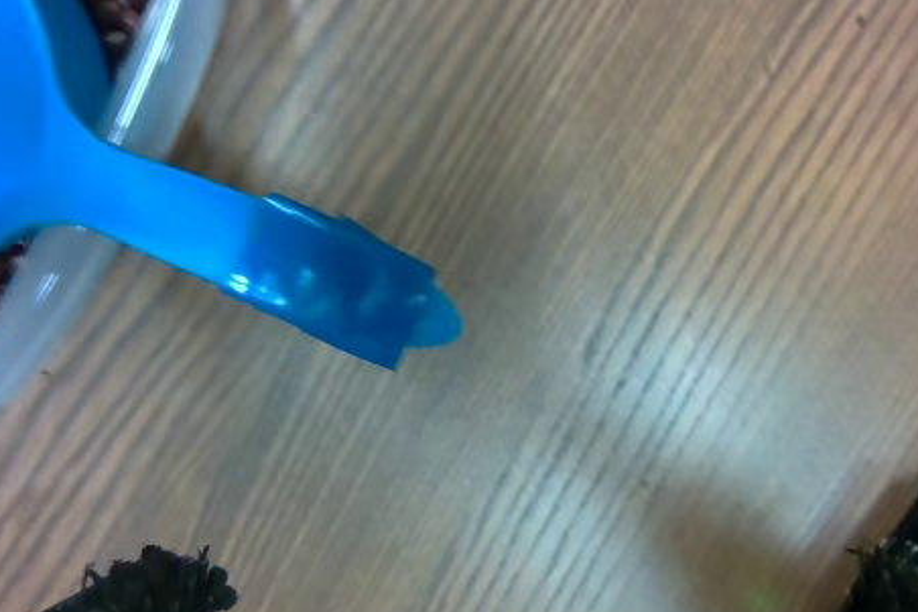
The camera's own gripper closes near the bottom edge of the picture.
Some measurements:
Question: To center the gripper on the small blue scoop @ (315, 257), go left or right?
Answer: Left.

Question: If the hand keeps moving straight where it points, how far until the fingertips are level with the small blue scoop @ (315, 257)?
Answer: ~6 centimetres.

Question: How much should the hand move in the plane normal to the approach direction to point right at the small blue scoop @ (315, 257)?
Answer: Left: 5 centimetres and up: 3 centimetres.

